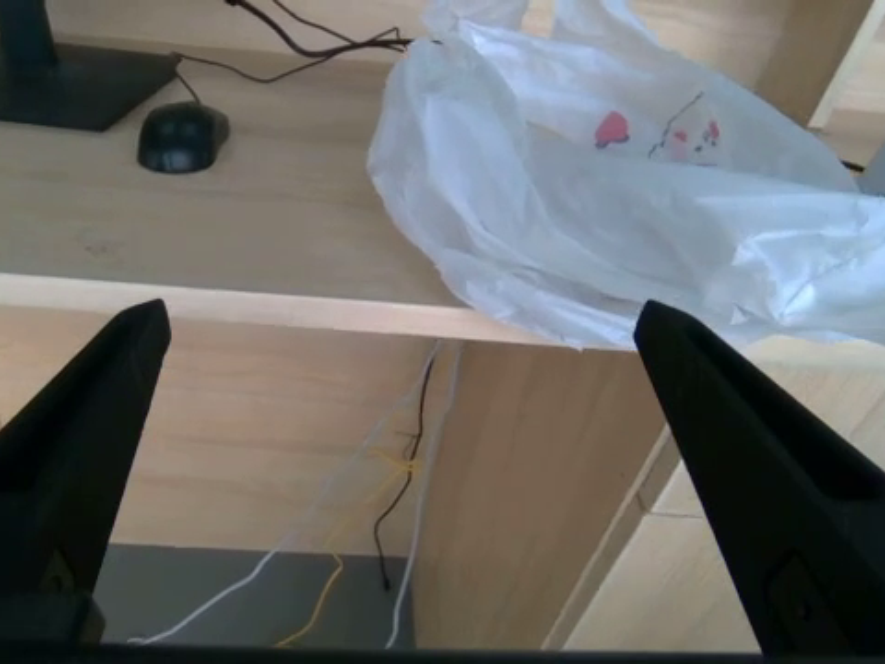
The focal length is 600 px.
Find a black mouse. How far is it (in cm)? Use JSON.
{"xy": [185, 128], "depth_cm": 38.9}
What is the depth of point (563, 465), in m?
0.498
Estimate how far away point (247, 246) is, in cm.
31.5
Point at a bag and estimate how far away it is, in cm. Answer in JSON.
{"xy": [598, 183], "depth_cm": 22.4}
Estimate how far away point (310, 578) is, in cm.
110.5
